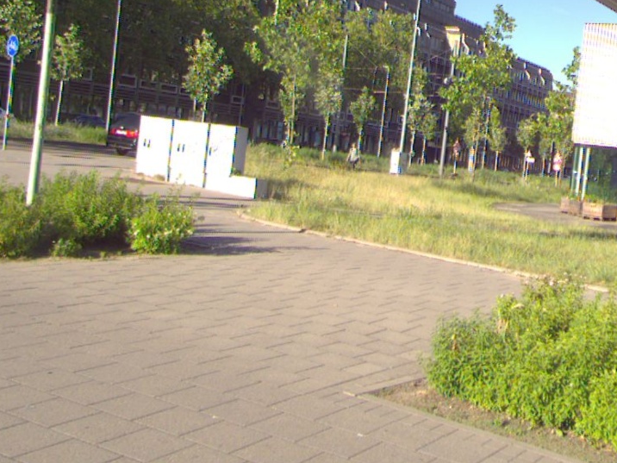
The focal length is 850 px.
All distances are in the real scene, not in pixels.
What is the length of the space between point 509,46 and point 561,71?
10.1 meters

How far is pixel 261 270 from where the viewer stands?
8674mm

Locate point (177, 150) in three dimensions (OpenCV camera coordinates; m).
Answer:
(-2.87, -1.83, 20.63)

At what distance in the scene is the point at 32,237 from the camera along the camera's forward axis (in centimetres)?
839

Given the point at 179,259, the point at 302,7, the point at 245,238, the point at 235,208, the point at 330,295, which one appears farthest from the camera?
the point at 302,7

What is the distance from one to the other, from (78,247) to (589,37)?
29.4 m

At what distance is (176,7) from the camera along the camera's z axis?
7247 centimetres

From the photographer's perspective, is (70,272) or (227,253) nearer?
(70,272)

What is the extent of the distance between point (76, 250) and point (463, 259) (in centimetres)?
458

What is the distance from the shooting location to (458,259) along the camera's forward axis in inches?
421

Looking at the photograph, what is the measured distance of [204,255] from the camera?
9417mm

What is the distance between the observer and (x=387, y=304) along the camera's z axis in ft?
24.7

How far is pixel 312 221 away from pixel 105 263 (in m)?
4.69

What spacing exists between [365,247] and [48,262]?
4.21 meters

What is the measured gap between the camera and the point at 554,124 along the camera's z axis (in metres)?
44.5

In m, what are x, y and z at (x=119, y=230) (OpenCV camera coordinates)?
(-1.88, -0.03, 9.44)

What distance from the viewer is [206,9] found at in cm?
7659

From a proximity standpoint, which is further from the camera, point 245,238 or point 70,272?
point 245,238

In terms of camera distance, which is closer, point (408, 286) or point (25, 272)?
point (25, 272)

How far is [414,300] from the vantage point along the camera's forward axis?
7732 millimetres

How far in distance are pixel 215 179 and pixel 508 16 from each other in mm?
21446

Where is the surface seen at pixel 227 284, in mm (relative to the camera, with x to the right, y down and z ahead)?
(-656, 441, 7824)

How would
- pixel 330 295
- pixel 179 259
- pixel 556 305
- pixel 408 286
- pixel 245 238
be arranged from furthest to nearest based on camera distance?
pixel 245 238 → pixel 179 259 → pixel 408 286 → pixel 330 295 → pixel 556 305
